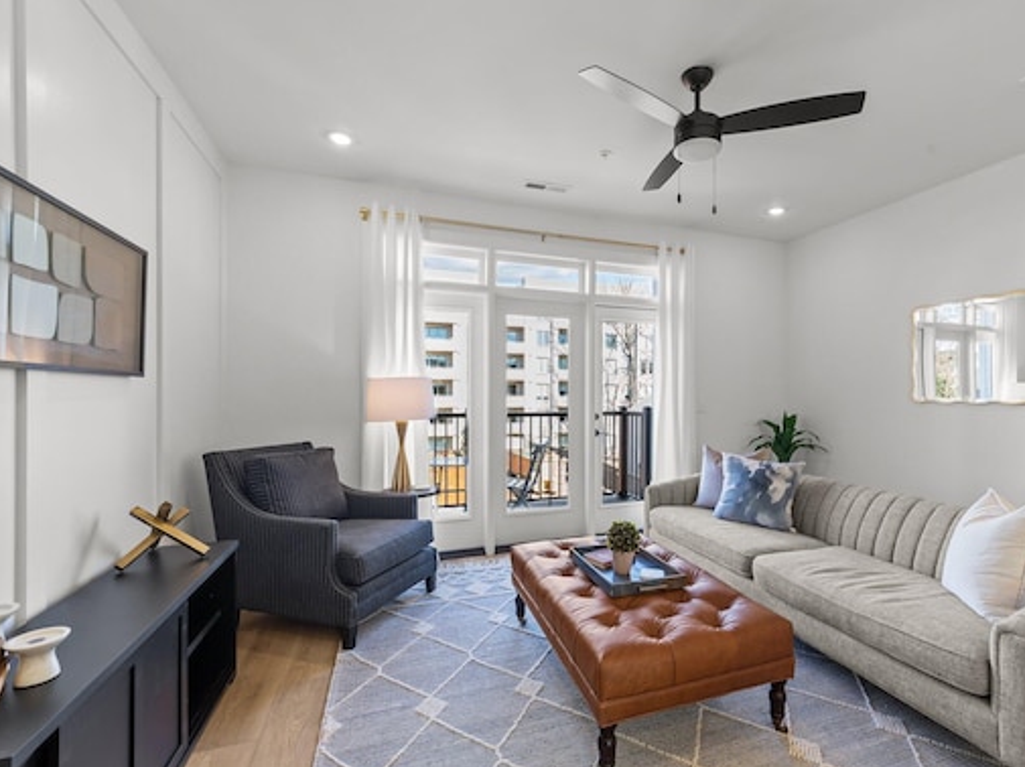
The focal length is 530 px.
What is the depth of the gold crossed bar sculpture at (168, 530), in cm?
215.2
